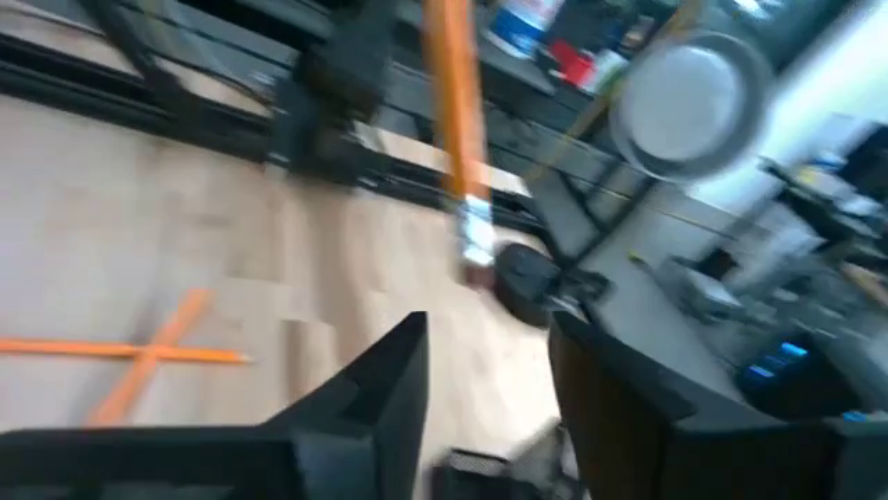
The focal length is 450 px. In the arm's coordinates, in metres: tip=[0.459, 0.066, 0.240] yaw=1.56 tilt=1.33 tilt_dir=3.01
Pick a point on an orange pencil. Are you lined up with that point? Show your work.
Orange pencil: pixel (115, 407)
Going straight down, the gripper lands: below the picture
Error right in the picture ≈ -0.124 m
Error up in the picture ≈ 0.084 m
Picture right, in the arm's axes = (cos(yaw), sin(yaw)) = (cos(1.56), sin(1.56)) = (0.011, 1.000)
Picture up, in the arm's axes = (-sin(yaw), cos(yaw)) = (-1.000, 0.011)
Move = error right · picture right + error up · picture up = -0.124 · (0.011, 1.000) + 0.084 · (-1.000, 0.011) = (-0.085, -0.123) m
Goal = tip + move = (0.459, 0.066) + (-0.085, -0.123) = (0.374, -0.057) m
Length of the move = √((-0.085)² + (-0.123)²) = 0.150 m
Lined up (within 0.02 m)? 0.150 ≥ 0.02, so no
